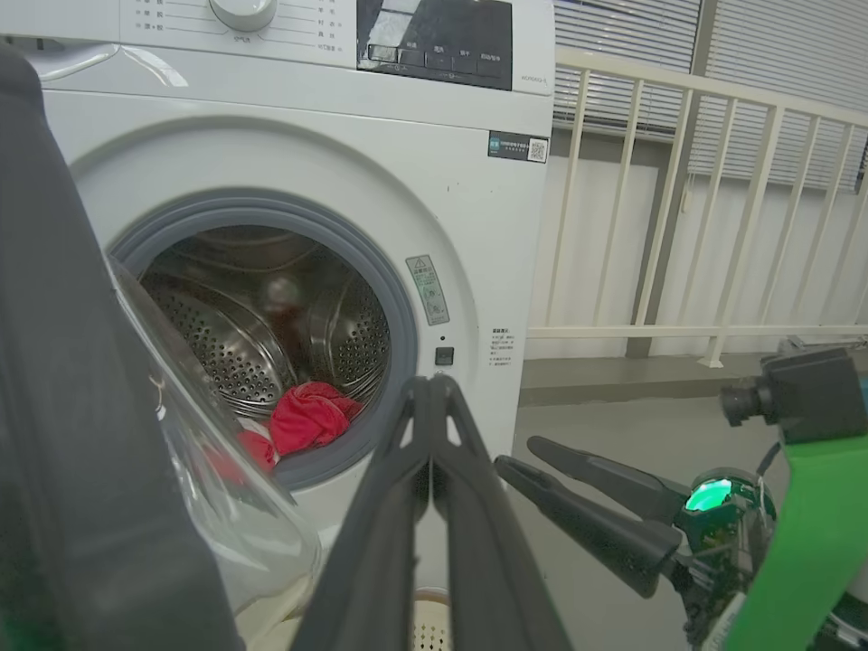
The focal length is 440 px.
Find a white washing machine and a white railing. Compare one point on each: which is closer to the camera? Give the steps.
White washing machine: pixel (342, 125), depth ≈ 39.4 cm
White railing: pixel (812, 319), depth ≈ 162.0 cm
Compare the depths: 39.4 < 162.0
Closer to the camera: white washing machine
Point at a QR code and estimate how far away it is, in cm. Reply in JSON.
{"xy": [539, 146], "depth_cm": 43.7}
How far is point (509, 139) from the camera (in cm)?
42.9
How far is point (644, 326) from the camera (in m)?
1.526
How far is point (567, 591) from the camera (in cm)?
76.2
